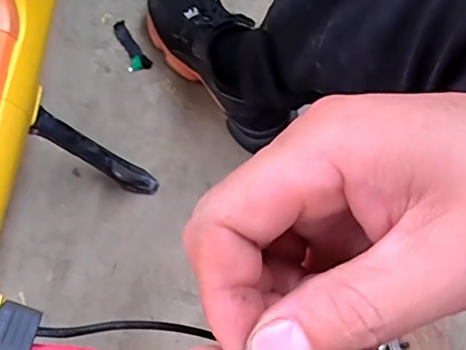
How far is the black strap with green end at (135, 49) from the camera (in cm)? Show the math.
Edges: (115, 22), (147, 69)
Actual span ≈ 7.8 cm
Apparent span = sqrt((147 - 115)^2 + (69 - 22)^2) = 57 px
Focal length ≈ 530 px
Distance = focal length * actual span / apparent span = 530 * 7.8 / 57 = 72.5 cm
